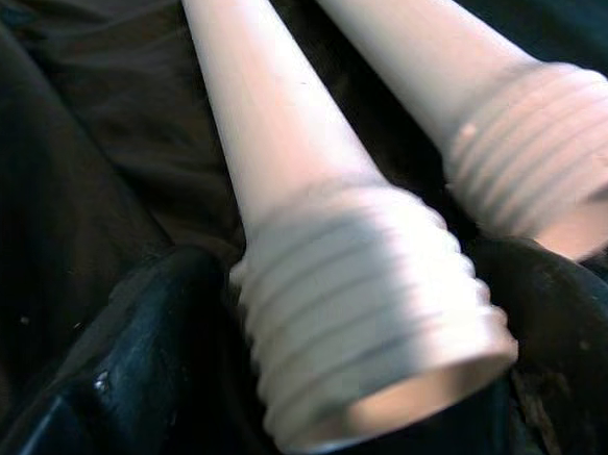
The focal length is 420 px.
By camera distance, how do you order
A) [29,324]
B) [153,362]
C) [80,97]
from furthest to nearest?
1. [80,97]
2. [29,324]
3. [153,362]

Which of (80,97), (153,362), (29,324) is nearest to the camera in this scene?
(153,362)

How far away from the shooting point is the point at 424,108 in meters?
0.11

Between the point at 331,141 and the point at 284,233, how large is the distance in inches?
1.12

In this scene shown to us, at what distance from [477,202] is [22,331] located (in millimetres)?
101

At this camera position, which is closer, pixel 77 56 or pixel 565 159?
pixel 565 159

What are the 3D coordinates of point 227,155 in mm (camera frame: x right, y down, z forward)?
(-19, -18, 105)

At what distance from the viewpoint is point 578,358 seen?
0.06 m

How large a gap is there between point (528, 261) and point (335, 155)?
0.137 ft

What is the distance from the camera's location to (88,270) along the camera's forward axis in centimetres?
9.6

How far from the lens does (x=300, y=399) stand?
61mm

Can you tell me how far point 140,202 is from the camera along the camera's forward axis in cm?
11.3

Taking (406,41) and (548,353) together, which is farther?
(406,41)

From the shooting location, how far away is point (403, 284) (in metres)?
0.06

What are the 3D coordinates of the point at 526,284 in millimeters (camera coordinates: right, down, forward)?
(39, 10, 73)

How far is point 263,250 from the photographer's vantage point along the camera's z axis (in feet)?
0.25

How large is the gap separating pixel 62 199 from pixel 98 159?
17 mm

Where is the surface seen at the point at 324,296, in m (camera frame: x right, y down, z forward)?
(0.003, 0.010, 0.064)

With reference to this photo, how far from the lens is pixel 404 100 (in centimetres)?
11.8

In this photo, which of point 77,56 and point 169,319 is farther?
point 77,56

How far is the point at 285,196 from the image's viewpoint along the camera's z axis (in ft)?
0.27

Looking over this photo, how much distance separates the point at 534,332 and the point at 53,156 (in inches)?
4.82
